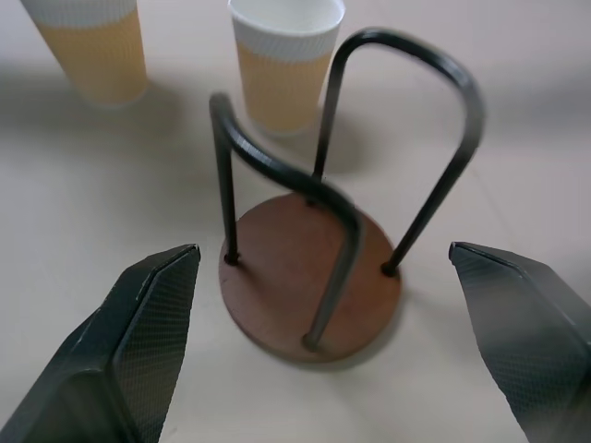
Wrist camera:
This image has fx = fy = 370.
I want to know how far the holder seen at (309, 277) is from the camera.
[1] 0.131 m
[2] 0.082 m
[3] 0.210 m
[3] 0.210 m
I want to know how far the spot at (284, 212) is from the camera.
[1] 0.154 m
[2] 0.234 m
[2] 0.234 m
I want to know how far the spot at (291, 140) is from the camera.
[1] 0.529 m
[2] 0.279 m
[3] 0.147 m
[2] 0.279 m
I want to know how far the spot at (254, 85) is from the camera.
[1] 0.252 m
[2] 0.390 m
[1] 0.252 m
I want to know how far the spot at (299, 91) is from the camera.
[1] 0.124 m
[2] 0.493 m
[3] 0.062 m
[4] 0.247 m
[4] 0.247 m
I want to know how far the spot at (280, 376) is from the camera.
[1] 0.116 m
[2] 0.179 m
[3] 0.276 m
[2] 0.179 m
